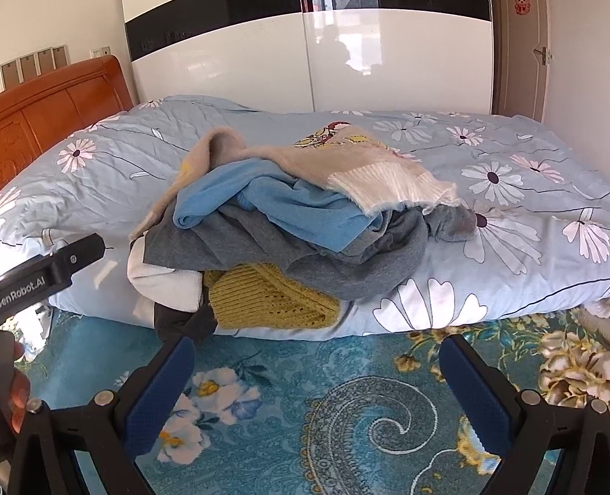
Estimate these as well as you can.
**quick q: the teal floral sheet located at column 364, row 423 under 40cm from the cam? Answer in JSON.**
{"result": true}

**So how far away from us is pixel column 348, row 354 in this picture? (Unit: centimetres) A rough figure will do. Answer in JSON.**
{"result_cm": 33}

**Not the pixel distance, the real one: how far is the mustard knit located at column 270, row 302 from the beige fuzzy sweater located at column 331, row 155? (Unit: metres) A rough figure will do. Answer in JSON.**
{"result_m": 0.18}

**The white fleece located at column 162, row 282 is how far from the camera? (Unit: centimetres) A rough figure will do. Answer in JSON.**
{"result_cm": 33}

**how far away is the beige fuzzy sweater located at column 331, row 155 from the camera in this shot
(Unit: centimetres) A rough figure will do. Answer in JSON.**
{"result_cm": 32}

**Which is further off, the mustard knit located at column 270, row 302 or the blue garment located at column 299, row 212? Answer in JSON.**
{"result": "mustard knit"}

